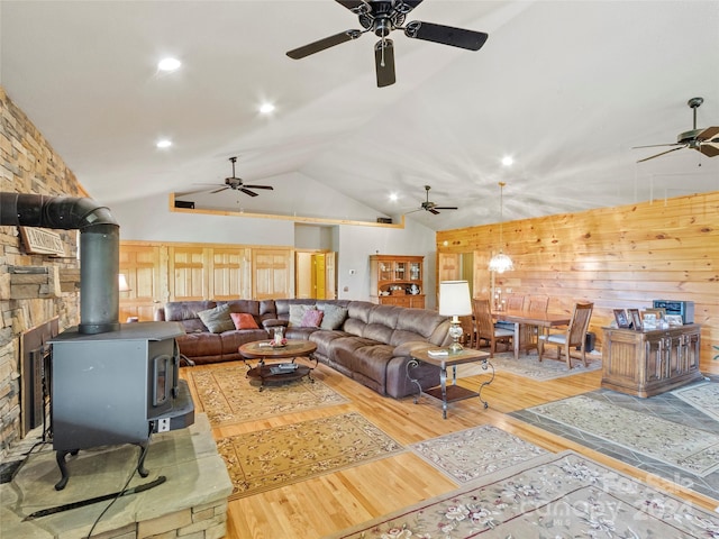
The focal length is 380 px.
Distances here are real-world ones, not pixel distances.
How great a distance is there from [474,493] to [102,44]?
326 cm

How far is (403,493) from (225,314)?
4.79 metres

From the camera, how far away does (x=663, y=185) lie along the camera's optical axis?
5.26 meters

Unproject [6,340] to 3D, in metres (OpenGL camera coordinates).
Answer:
(-2.02, -0.41, -2.16)

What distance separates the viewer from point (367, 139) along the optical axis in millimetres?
6156

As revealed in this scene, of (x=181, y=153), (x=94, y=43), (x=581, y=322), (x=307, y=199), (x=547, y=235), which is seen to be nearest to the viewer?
(x=94, y=43)

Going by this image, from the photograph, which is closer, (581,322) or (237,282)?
(581,322)

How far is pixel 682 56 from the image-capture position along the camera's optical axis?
123 inches

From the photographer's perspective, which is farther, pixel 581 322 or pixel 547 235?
pixel 547 235

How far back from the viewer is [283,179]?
27.6 ft

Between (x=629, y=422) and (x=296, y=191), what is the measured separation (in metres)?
7.16

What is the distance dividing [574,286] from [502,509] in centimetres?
555

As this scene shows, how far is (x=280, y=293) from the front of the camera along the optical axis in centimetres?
814

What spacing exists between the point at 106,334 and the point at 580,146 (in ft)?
17.5

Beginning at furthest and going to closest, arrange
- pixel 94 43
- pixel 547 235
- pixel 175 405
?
pixel 547 235
pixel 175 405
pixel 94 43

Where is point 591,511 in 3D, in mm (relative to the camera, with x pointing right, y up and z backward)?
(1352, -1411, -2199)

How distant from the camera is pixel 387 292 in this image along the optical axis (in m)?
9.34

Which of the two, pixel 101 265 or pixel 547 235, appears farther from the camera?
pixel 547 235

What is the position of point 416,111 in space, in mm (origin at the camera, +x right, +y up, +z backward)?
(748, 2082, -4977)

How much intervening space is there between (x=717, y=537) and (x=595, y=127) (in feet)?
12.8

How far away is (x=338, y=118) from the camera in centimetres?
487

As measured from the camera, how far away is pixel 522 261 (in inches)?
304

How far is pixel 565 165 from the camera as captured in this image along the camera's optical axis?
5.34m
